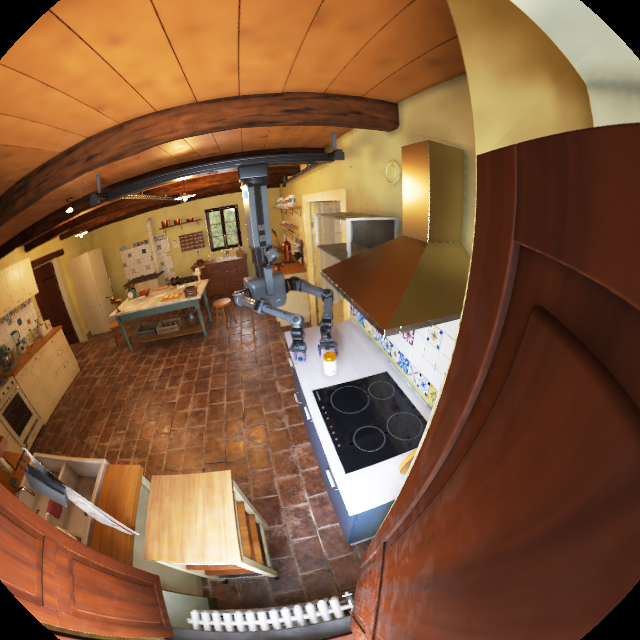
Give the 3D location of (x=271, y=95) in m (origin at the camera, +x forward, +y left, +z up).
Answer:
(0.754, 0.211, 0.976)

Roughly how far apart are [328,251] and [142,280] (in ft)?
16.566

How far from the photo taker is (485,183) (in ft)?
0.299

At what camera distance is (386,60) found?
1.607ft

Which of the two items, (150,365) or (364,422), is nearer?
(364,422)

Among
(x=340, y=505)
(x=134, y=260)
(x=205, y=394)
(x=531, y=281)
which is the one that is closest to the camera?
(x=531, y=281)

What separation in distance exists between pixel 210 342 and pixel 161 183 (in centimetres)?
273.0

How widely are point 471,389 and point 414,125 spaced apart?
4.047ft

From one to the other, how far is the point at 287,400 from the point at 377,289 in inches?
82.61

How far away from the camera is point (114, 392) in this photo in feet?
8.341

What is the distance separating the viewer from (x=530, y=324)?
0.222 feet

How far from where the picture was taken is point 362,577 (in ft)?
1.312

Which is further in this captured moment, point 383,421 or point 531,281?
point 383,421

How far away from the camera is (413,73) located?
0.551m

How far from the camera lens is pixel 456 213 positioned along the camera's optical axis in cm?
75.8

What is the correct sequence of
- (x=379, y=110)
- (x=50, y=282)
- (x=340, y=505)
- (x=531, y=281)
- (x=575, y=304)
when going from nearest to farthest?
(x=575, y=304) → (x=531, y=281) → (x=379, y=110) → (x=340, y=505) → (x=50, y=282)

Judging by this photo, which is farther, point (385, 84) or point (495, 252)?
point (385, 84)

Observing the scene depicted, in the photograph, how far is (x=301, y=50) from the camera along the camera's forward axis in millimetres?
444

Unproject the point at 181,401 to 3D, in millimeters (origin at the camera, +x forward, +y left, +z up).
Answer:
(2507, 1631, -960)

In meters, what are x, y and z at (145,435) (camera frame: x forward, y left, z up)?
(2.001, 1.869, -1.237)

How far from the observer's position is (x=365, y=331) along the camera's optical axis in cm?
194.0

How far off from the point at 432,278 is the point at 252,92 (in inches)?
41.42

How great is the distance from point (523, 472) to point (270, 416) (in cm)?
253.5
